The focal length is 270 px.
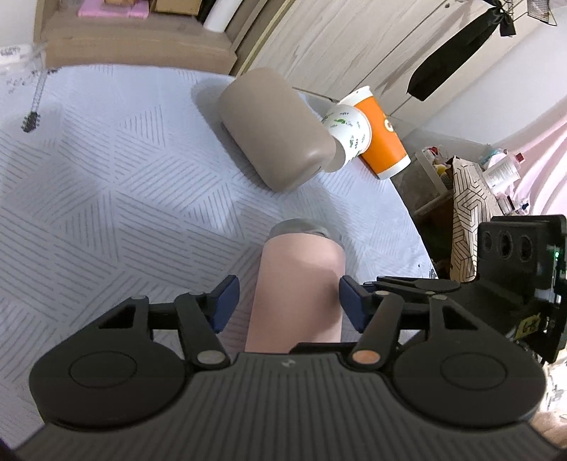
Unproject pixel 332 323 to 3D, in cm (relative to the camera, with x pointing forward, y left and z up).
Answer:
(14.7, -2.8, -6.2)

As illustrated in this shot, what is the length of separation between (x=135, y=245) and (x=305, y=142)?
0.497ft

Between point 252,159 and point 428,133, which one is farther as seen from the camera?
point 428,133

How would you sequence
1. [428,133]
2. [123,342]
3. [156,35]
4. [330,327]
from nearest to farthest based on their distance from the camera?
[123,342]
[330,327]
[156,35]
[428,133]

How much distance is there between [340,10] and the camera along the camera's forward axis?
457 mm

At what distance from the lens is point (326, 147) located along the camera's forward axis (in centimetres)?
22.1

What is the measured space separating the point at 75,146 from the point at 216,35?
20.98 inches

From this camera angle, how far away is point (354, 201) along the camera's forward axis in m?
0.33

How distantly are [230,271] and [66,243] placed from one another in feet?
0.41

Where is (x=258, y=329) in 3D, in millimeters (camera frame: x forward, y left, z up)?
(148, 16, -66)

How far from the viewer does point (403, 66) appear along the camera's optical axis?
0.72m

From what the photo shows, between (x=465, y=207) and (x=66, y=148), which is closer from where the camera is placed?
(x=66, y=148)

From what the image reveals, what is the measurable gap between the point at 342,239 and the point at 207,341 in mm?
229

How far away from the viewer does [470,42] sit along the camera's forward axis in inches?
19.60

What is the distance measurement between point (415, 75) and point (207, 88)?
0.71 meters

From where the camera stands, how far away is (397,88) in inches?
33.37

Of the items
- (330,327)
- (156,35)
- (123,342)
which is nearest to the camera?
(123,342)

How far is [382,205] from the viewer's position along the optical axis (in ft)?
1.21

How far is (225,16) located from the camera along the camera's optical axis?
49.4cm

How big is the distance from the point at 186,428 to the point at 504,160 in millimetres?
1028

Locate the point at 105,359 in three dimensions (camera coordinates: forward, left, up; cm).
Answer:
(4.9, 4.7, -3.6)

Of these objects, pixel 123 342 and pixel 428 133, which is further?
pixel 428 133

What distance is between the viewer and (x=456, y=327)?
0.238ft
